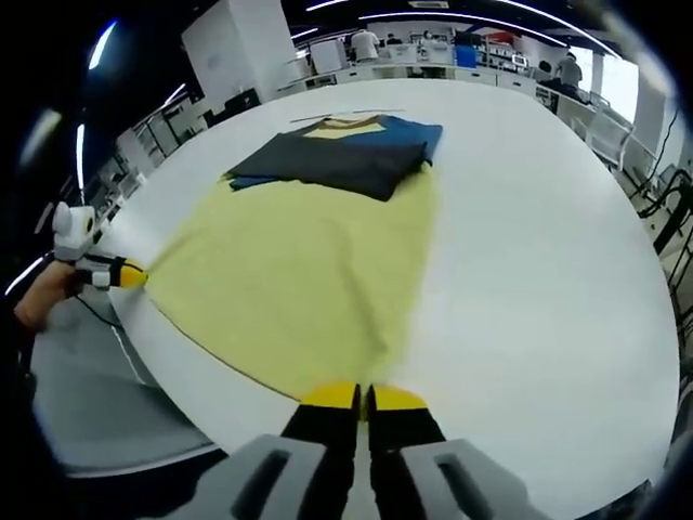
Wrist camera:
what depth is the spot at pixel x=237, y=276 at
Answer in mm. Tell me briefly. The distance from the camera to the spot at pixel x=237, y=276 is 185 mm.
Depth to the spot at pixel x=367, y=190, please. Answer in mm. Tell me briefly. In camera coordinates, the spot at pixel x=367, y=190 has a depth of 213 mm.
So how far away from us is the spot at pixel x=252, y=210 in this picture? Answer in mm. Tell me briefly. The distance from the camera to the spot at pixel x=252, y=210 is 240 mm.
